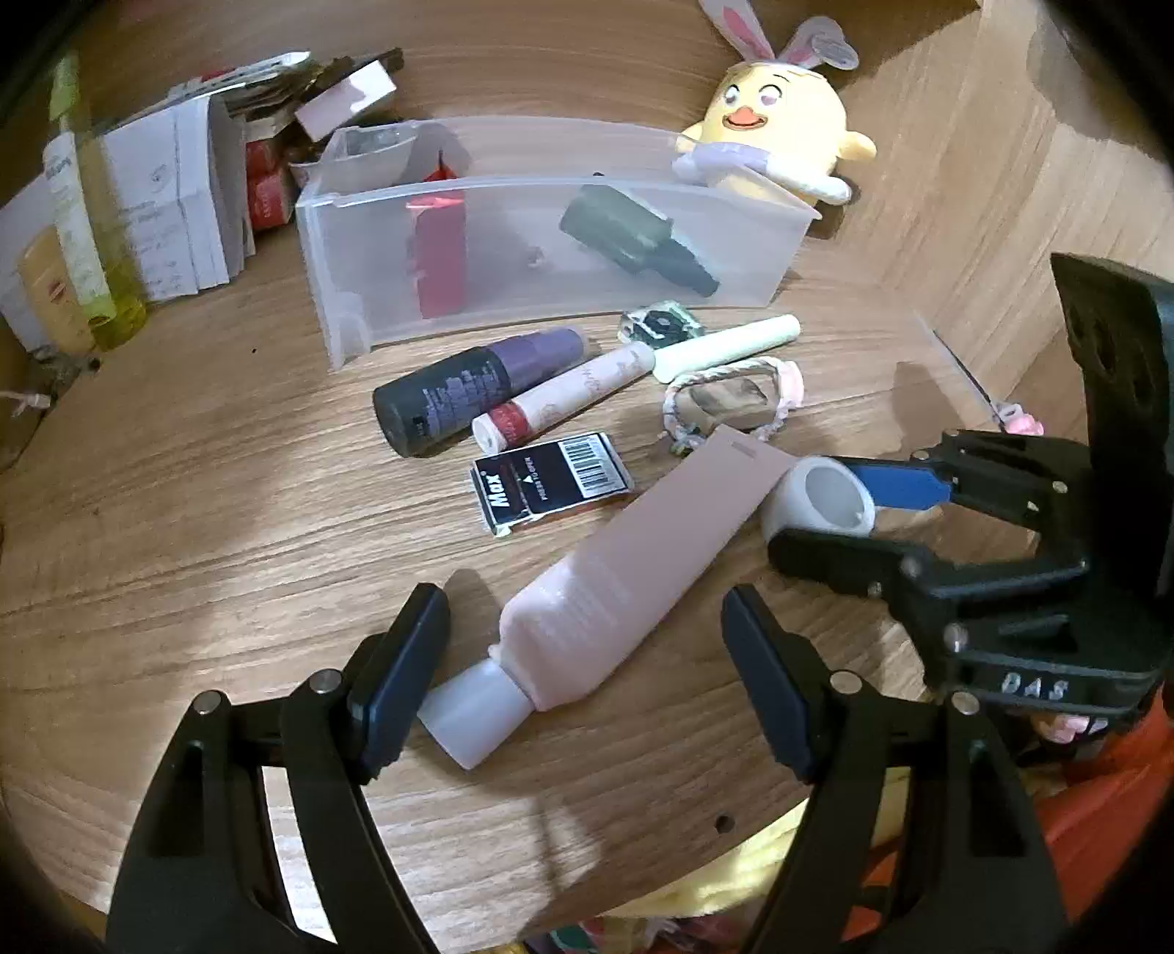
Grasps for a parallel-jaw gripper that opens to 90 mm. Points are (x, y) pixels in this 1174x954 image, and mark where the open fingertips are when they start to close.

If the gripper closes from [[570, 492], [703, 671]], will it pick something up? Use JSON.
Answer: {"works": true}

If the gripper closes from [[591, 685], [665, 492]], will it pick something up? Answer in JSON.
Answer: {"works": false, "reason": "too_narrow"}

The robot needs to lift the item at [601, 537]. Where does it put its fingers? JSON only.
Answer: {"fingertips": [[577, 513], [701, 629]]}

